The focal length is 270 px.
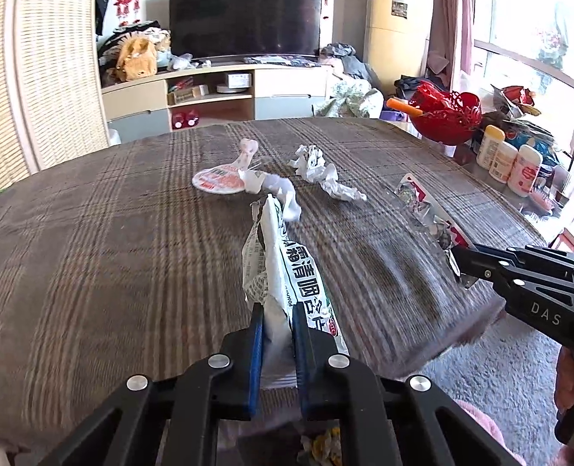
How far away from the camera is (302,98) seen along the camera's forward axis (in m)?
1.50

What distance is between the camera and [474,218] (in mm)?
299

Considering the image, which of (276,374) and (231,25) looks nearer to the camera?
(276,374)

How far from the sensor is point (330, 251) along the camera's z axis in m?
0.24

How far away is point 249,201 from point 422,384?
25.8 cm

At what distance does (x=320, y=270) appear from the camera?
0.712 ft

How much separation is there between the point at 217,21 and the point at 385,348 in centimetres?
195.3

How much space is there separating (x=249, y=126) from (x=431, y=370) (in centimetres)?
68.5

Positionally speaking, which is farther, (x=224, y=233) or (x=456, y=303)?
(x=224, y=233)

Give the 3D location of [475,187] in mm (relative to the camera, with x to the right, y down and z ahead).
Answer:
(333, -84, 378)

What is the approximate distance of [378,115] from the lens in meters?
1.46

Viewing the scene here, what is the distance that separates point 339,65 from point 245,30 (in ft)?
2.29

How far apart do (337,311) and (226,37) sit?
188.6 centimetres

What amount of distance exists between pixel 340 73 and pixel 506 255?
1.84m

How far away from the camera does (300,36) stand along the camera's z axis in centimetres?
154.5

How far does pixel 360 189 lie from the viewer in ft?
1.07

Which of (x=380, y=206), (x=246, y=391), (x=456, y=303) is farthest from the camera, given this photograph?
(x=380, y=206)

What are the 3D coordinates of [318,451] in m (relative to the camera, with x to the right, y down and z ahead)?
(0.056, 0.362, 0.327)

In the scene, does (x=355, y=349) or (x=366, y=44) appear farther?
(x=366, y=44)

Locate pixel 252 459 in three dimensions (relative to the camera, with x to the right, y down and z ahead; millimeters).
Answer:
(-35, 242, 204)

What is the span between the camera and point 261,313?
0.10 metres

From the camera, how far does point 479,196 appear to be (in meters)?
0.35

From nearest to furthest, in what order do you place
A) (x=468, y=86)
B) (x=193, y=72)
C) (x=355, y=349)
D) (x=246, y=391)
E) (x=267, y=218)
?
(x=246, y=391)
(x=267, y=218)
(x=355, y=349)
(x=468, y=86)
(x=193, y=72)
